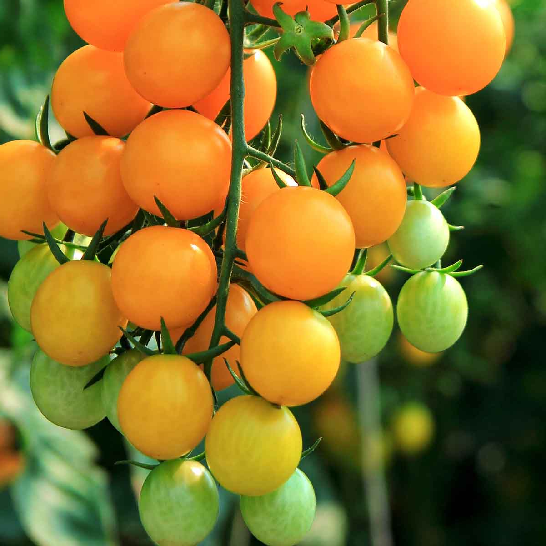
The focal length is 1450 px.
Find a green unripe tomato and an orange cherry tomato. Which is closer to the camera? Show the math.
Green unripe tomato: at (363, 318), depth ≈ 37.5 cm
Orange cherry tomato: at (299, 242), depth ≈ 33.6 cm
Compare the depths: 33.6 < 37.5
Answer: orange cherry tomato
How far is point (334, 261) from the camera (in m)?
0.34
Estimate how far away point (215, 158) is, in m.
0.35
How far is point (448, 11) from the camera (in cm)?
36.0
